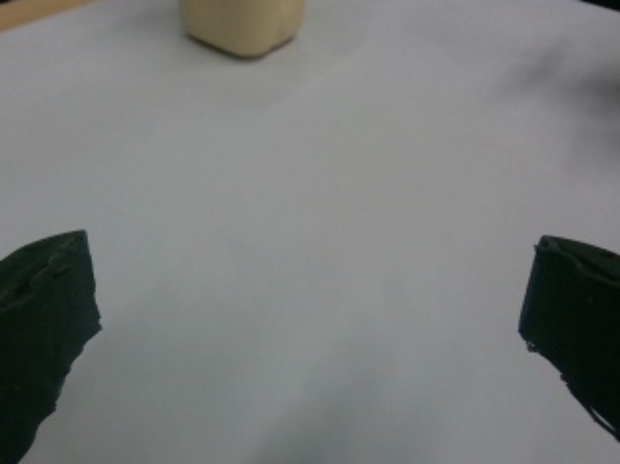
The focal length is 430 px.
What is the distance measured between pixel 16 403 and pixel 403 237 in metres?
0.201

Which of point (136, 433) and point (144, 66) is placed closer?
point (136, 433)

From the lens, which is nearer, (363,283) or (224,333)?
(224,333)

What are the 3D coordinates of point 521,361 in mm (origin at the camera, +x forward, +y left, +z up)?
(198, -92, -57)

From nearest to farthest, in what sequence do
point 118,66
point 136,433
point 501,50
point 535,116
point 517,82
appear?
1. point 136,433
2. point 118,66
3. point 535,116
4. point 517,82
5. point 501,50

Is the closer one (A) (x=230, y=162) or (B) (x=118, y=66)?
(A) (x=230, y=162)

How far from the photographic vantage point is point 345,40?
1.261 feet

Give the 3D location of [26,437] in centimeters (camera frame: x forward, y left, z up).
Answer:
(6.2, 4.3, -3.1)

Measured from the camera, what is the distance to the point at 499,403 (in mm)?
184

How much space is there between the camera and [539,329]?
8.6cm

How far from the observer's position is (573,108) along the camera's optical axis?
1.175 feet

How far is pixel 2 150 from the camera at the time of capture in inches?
9.16

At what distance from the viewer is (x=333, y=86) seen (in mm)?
331

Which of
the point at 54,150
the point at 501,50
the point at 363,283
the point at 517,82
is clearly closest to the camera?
the point at 363,283

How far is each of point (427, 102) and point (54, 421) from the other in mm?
306

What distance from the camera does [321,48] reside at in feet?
1.211

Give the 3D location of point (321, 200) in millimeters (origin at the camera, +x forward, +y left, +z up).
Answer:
(246, -6, 18)

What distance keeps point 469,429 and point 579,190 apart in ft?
0.612

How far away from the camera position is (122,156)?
0.804 feet

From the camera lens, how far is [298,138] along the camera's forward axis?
281 mm

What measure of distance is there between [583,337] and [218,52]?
331 millimetres

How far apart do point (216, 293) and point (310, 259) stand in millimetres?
50

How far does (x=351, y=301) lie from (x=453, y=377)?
52mm
